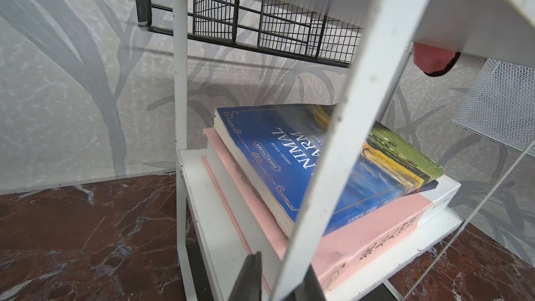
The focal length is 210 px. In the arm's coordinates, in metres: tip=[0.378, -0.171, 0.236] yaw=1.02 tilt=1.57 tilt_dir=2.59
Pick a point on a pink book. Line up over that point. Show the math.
Pink book: pixel (352, 245)
Going straight down, the gripper lands: below the picture
Offset right in the picture ≈ 0.058 m
Offset up in the picture ≈ 0.038 m
Picture right, in the arm's axes = (cos(yaw), sin(yaw)) = (cos(1.02), sin(1.02)) = (0.523, 0.852)
Picture up, in the arm's axes = (-sin(yaw), cos(yaw)) = (-0.852, 0.523)
Move = offset right × picture right + offset up × picture up = 0.058 × (0.523, 0.852) + 0.038 × (-0.852, 0.523) = (-0.002, 0.069) m
Goal = tip + move = (0.378, -0.171) + (-0.002, 0.069) = (0.376, -0.102) m
Length of the move = √((-0.002)² + 0.069²) = 0.069 m
Lined up before the move (within 0.02 m)? 0.069 ≥ 0.02, so no
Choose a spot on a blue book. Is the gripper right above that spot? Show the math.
Blue book: pixel (273, 138)
Going straight down, the gripper lands: below the picture
Offset right in the picture ≈ -0.003 m
Offset up in the picture ≈ 0.117 m
Picture right, in the arm's axes = (cos(yaw), sin(yaw)) = (cos(1.02), sin(1.02)) = (0.523, 0.852)
Picture up, in the arm's axes = (-sin(yaw), cos(yaw)) = (-0.852, 0.523)
Move = offset right × picture right + offset up × picture up = -0.003 × (0.523, 0.852) + 0.117 × (-0.852, 0.523) = (-0.101, 0.059) m
Goal = tip + move = (0.378, -0.171) + (-0.101, 0.059) = (0.277, -0.112) m
Length of the move = √((-0.101)² + 0.059²) = 0.117 m
Lined up (within 0.02 m)? 0.117 ≥ 0.02, so no
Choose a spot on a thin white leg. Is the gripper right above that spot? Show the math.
Thin white leg: pixel (347, 132)
Going straight down, the gripper lands: below the picture
Offset right in the picture ≈ 0.001 m
Offset up in the picture ≈ -0.017 m, after correcting for the viewing angle (in raw pixels, the point is above the landing spot)
Picture right, in the arm's axes = (cos(yaw), sin(yaw)) = (cos(1.02), sin(1.02)) = (0.523, 0.852)
Picture up, in the arm's axes = (-sin(yaw), cos(yaw)) = (-0.852, 0.523)
Move = offset right × picture right + offset up × picture up = 0.001 × (0.523, 0.852) + (-0.017) × (-0.852, 0.523) = (0.015, -0.008) m
Goal = tip + move = (0.378, -0.171) + (0.015, -0.008) = (0.393, -0.179) m
Length of the move = √(0.015² + (-0.008)²) = 0.017 m
Lined up (within 0.02 m)? 0.017 < 0.02, so yes
